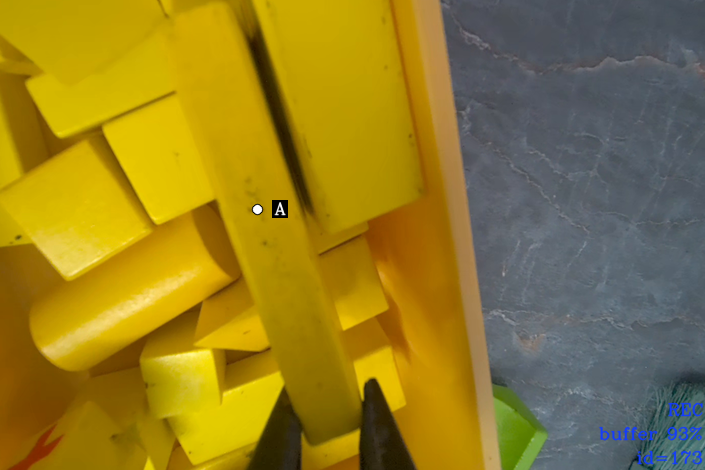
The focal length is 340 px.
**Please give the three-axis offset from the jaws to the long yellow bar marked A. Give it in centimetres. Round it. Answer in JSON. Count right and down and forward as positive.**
{"right_cm": -1, "down_cm": -6, "forward_cm": 0}

